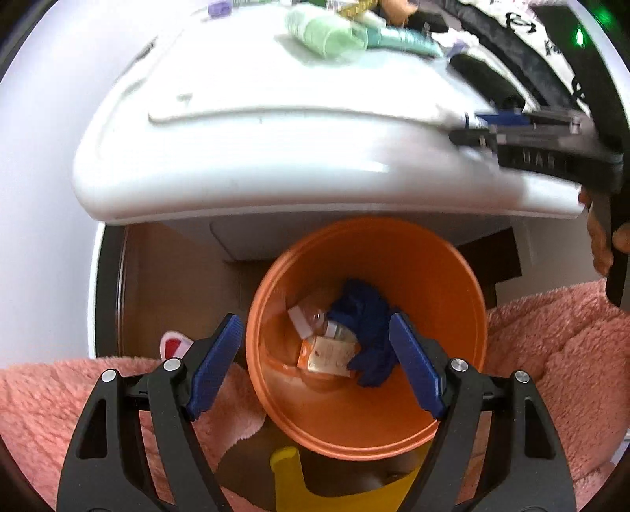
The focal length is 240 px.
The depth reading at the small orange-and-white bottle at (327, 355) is 41.4 centimeters.
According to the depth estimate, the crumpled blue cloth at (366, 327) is 38.6 centimeters from the camera.
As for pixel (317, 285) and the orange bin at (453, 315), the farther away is pixel (317, 285).
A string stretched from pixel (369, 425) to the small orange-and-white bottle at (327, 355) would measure 19.7 centimeters.
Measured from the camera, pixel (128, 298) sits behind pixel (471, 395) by 35.5 centimeters.
